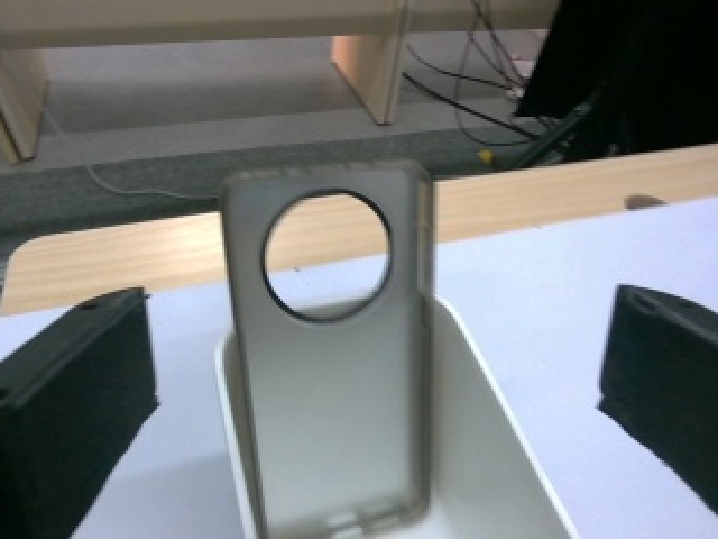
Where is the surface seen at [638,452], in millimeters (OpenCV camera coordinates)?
(153, 100, 272)

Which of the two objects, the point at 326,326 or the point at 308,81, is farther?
the point at 308,81

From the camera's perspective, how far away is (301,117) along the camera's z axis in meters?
1.78

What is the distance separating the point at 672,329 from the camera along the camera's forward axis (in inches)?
3.17

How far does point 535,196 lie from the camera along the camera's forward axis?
467 mm

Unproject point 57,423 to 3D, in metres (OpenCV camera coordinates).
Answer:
(-0.041, 0.021, 0.064)

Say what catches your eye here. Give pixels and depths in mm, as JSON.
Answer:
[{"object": "grey case", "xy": [328, 371], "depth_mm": 196}, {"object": "bin", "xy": [496, 389], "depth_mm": 177}]

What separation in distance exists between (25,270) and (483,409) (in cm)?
32.9

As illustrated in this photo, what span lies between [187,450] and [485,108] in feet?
6.41

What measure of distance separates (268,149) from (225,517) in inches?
59.25

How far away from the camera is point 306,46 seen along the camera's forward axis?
2.23 meters

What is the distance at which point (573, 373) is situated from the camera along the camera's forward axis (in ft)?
0.99

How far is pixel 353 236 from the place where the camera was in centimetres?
40.0

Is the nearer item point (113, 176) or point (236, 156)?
point (113, 176)

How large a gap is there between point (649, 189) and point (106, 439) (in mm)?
542

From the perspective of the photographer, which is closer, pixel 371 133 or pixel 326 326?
pixel 326 326

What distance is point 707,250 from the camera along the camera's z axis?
1.327ft

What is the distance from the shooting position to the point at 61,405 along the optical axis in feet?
0.21
